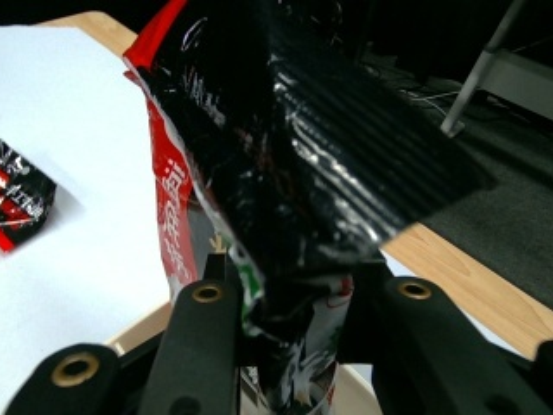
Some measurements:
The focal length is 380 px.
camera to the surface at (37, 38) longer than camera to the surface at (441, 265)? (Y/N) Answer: Y
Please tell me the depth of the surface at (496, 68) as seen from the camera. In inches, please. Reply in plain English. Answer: Looking through the camera, the surface at (496, 68) is about 54.8 inches away.
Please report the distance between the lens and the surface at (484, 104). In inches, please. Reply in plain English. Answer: The scene depth at the surface at (484, 104) is 74.9 inches.
